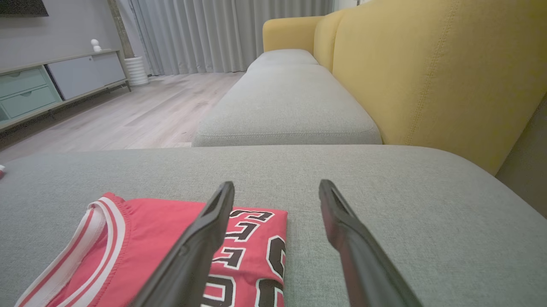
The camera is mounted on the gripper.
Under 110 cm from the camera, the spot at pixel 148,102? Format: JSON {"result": false}
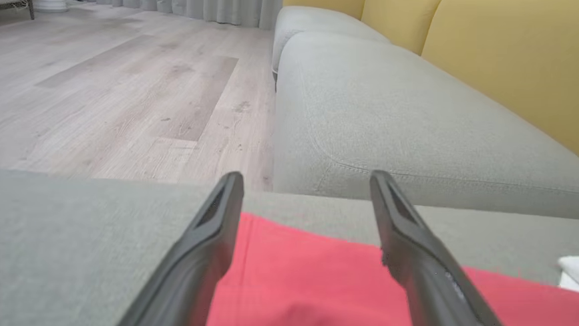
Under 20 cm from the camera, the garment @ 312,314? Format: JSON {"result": true}
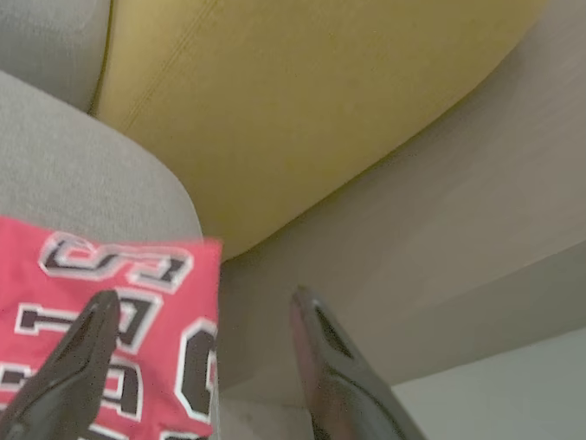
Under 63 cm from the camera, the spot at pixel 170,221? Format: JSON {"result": true}
